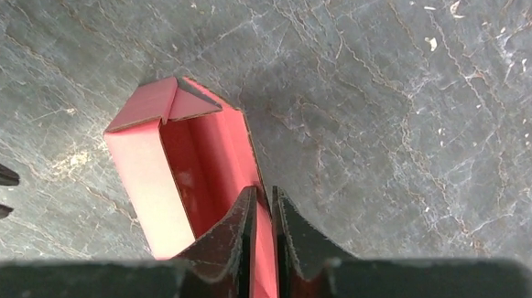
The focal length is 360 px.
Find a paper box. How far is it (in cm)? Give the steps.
Pixel: (179, 143)
Edge pixels: (140, 223), (259, 175)
Apparent size = sqrt((259 - 140)^2 + (223 - 175)^2) = 128 px
Physical size: about 5.6 cm
Distance = focal length * physical size / apparent size = 360 * 5.6 / 128 = 15.7 cm
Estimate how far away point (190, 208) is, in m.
0.16
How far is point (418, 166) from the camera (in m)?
0.27
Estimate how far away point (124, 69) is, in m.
0.21
